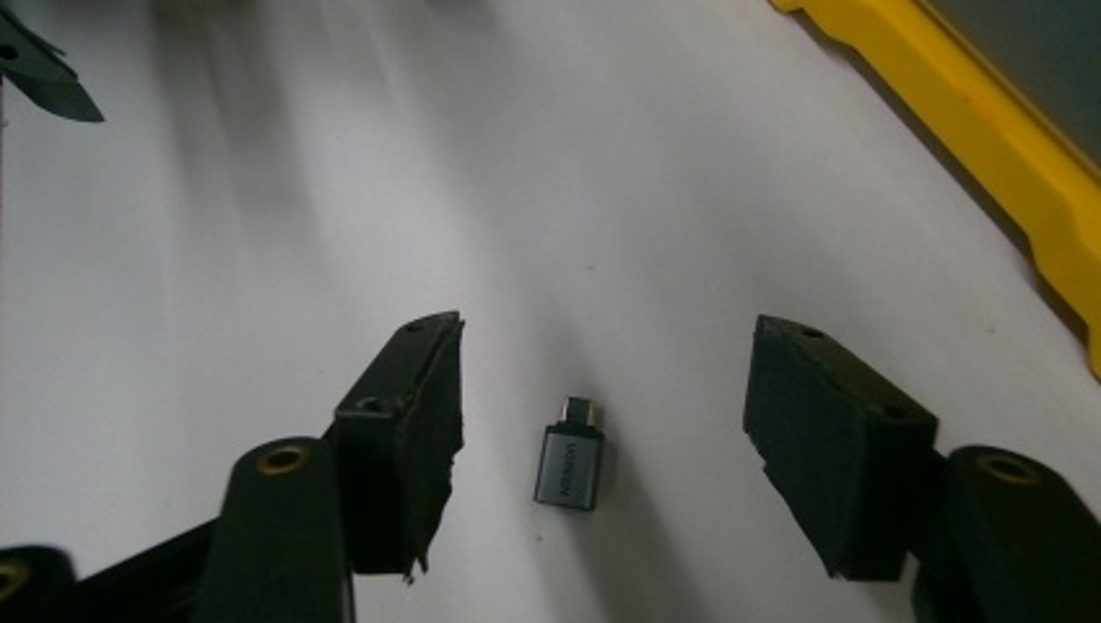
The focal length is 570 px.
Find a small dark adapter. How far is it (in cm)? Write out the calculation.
Position in the image: (567, 481)
Endpoints: (563, 504), (581, 399)
Span in pixels = √((581 − 563)² + (504 − 399)²) = 107 px
Actual span ≈ 2.6 cm
Distance from the camera = focal length × actual span ÷ span in pixels = 570 × 2.6 ÷ 107 = 13.9 cm
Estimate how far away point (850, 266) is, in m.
0.158
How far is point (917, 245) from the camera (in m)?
0.159
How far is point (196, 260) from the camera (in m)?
0.176
